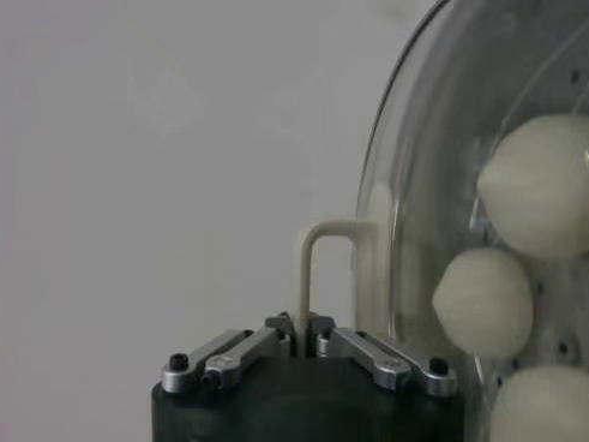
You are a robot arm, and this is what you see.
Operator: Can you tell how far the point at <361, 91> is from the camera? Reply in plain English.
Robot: It's 527 mm away.
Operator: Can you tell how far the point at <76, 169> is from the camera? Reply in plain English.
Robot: It's 499 mm away.
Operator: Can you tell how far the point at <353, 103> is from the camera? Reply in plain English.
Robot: It's 525 mm away.
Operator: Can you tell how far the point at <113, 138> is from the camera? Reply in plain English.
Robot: It's 504 mm away.
